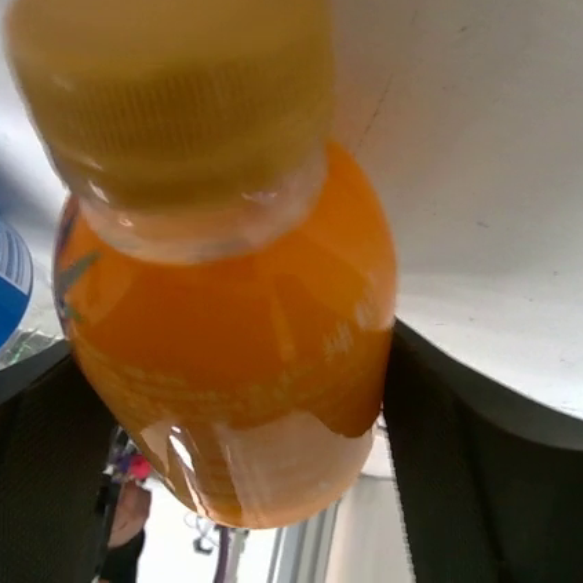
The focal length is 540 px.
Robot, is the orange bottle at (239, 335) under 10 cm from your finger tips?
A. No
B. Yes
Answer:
B
